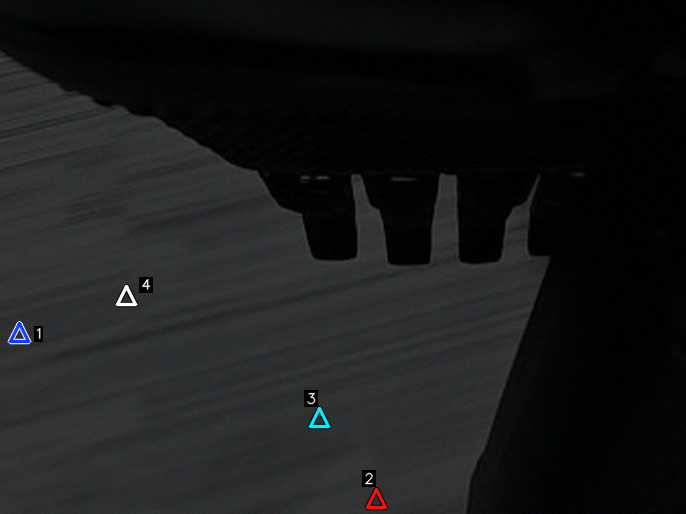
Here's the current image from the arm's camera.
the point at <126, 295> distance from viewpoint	758 millimetres
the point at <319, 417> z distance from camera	656 millimetres
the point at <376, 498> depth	607 millimetres
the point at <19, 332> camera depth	754 millimetres
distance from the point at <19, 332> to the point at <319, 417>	357 millimetres
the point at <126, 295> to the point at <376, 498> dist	373 millimetres
